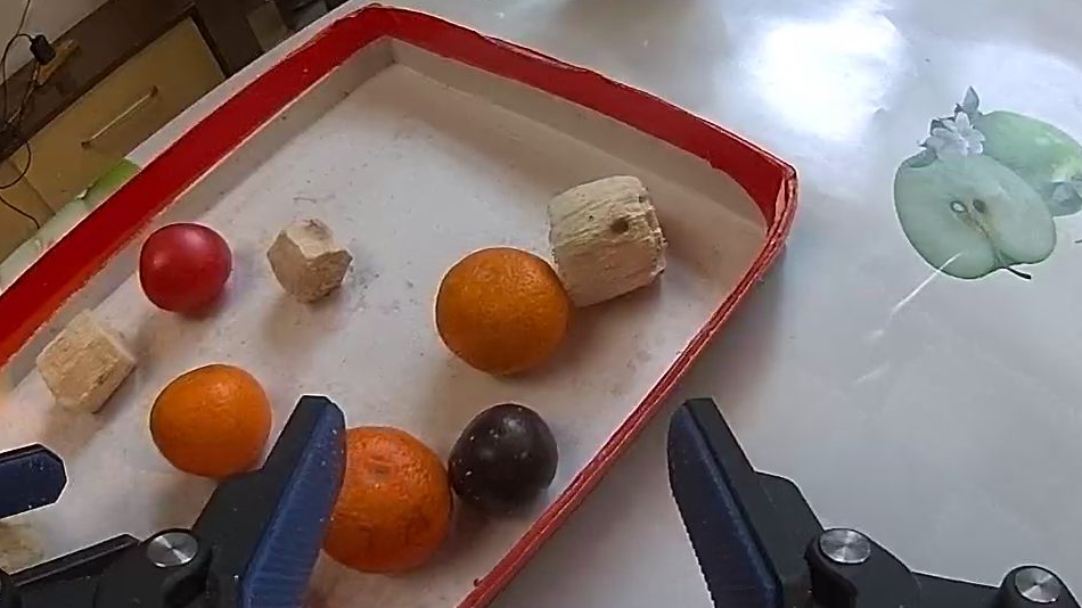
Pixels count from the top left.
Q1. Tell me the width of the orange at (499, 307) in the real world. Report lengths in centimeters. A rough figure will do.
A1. 3 centimeters.

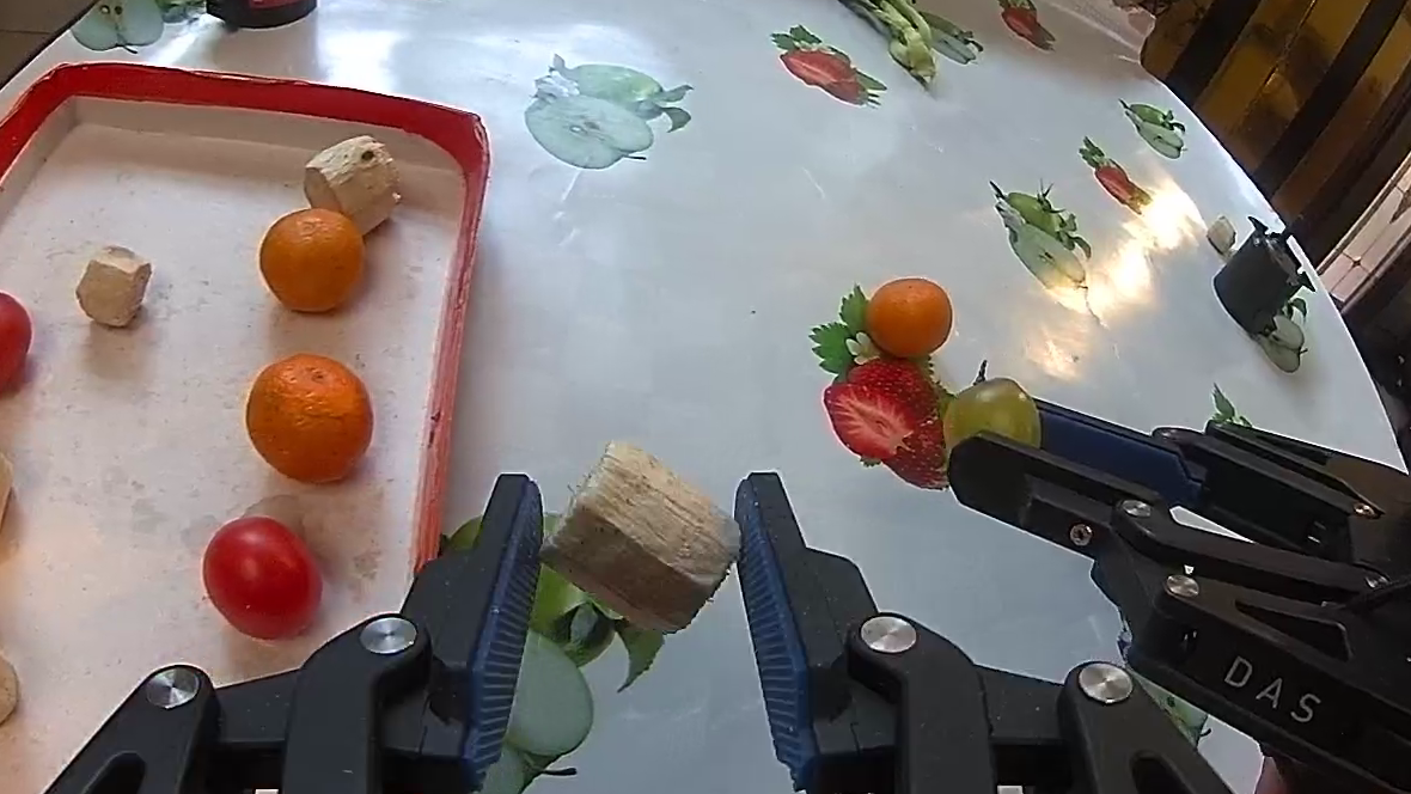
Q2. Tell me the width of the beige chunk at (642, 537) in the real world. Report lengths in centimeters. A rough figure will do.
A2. 3 centimeters.

